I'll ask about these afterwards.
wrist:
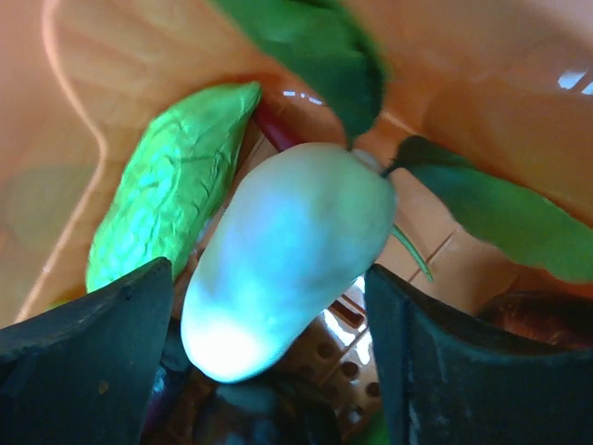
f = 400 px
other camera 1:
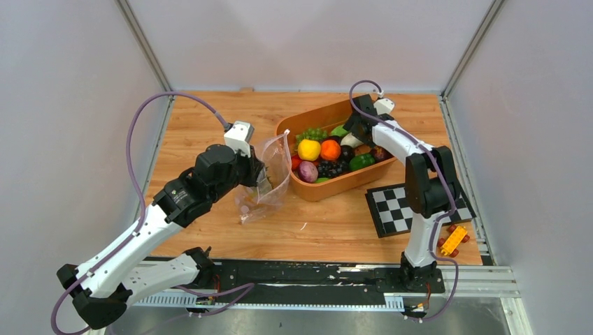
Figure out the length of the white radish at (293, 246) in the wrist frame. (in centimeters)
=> That's around 10.8 centimetres.
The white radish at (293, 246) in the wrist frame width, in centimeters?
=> Roughly 5.4 centimetres.
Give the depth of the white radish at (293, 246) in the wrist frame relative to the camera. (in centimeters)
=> Approximately 13.9 centimetres.
